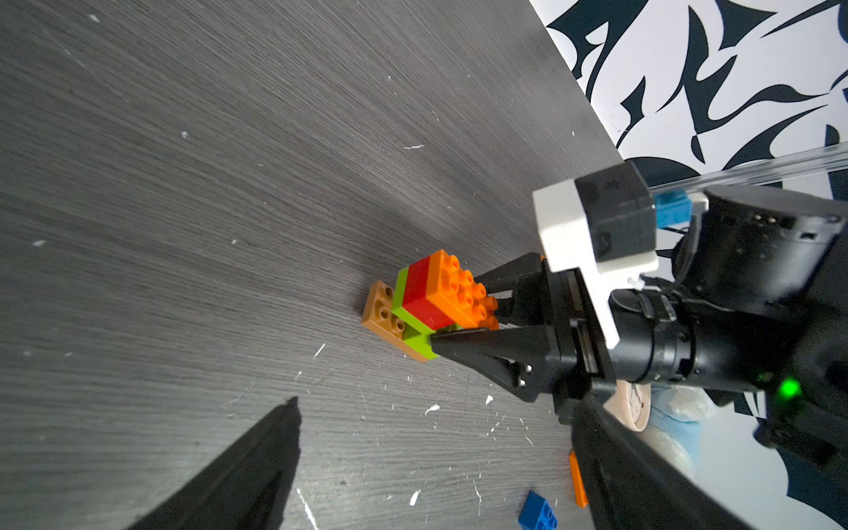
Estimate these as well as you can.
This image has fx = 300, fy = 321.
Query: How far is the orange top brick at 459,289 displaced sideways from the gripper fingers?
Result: Right: 1.8 centimetres
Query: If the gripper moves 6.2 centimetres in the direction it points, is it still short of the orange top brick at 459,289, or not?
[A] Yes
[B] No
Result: [A]
